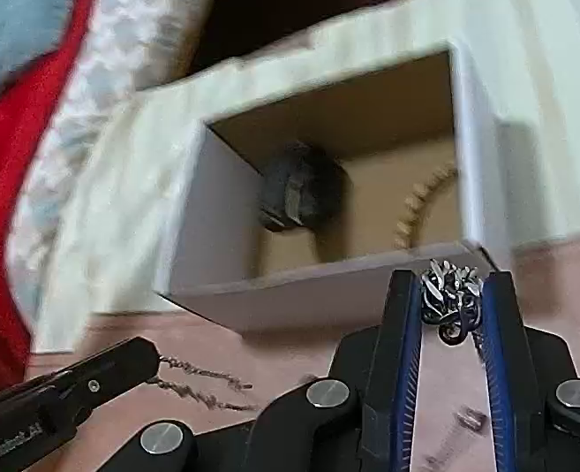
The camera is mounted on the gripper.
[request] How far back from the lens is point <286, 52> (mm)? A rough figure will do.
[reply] 456 millimetres
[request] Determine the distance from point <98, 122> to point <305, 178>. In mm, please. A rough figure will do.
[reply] 385 millimetres
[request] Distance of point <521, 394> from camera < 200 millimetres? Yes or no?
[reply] yes
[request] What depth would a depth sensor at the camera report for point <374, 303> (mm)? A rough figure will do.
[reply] 274 millimetres
